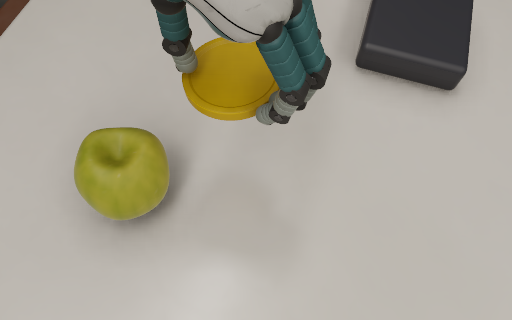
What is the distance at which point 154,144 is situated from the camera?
354 mm

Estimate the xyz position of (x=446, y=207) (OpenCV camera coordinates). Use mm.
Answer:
(193, 48, 411)

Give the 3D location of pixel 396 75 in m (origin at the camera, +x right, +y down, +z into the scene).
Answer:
(0.165, -0.099, 0.477)

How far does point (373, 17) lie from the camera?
476 mm

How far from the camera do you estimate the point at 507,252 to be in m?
0.39

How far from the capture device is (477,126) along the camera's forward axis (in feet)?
1.50

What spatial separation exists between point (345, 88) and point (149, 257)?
0.29 meters

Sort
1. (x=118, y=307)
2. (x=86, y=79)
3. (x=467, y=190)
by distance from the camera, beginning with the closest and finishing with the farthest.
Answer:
(x=118, y=307), (x=467, y=190), (x=86, y=79)

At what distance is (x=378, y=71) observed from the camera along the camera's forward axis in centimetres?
48.1

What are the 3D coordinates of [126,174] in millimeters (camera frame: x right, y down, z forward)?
(-107, 12, 335)

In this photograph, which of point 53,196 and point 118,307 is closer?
point 118,307

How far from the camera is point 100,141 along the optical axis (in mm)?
346

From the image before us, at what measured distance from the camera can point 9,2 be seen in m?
0.53

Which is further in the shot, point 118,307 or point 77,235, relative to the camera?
point 77,235

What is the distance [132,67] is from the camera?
1.581ft

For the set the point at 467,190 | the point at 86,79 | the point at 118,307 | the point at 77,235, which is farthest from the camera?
the point at 86,79

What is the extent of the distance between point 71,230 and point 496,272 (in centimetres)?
40.5

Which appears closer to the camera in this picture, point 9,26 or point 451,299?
point 451,299

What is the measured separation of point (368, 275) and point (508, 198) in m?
0.17

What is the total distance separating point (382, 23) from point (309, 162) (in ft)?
0.62

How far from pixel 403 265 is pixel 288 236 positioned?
11.1cm

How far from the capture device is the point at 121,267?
375mm

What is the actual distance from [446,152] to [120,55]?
391mm
